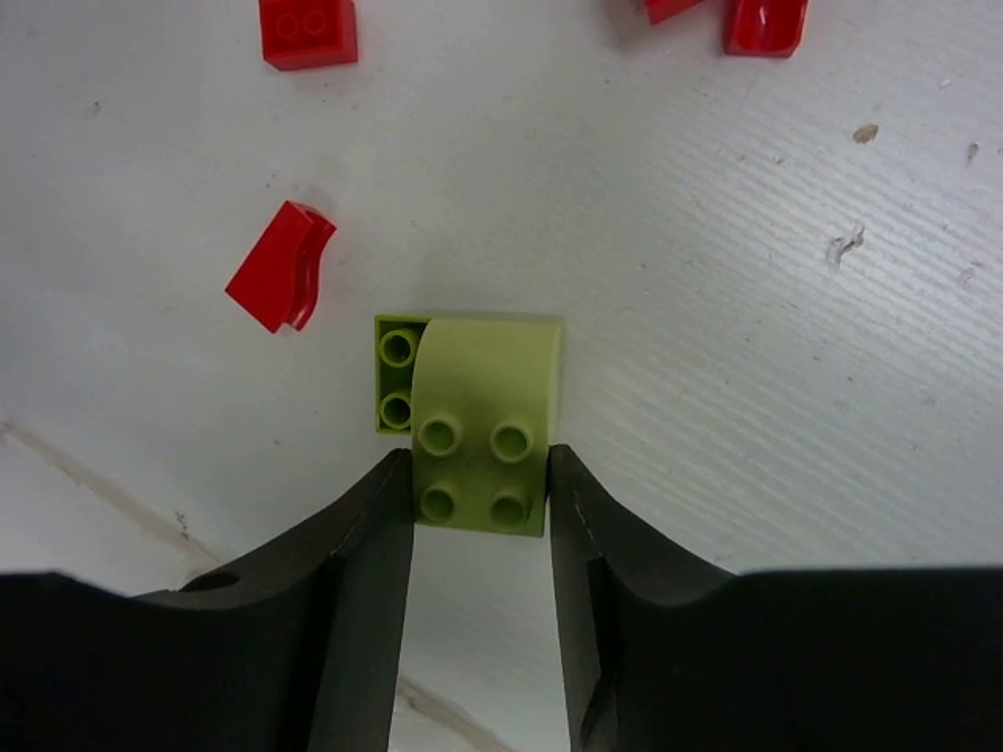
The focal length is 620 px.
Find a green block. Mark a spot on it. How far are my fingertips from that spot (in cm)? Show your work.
Where the fingertips would meet: at (482, 460), depth: about 14.9 cm
Green block: at (486, 372), depth: about 13.9 cm
Ahead = object depth - fingertip depth = 13.9 - 14.9 = -1.0 cm
Right of the fingertips: about 0.1 cm
Down from the fingertips: about -2.1 cm
Total distance = sqrt(ahead^2 + right^2 + down^2) = sqrt((-1.0)^2 + 0.1^2 + (-2.1)^2) = 2.3 cm
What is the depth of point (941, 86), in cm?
14.7
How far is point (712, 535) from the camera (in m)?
0.171
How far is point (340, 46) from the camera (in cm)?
16.1
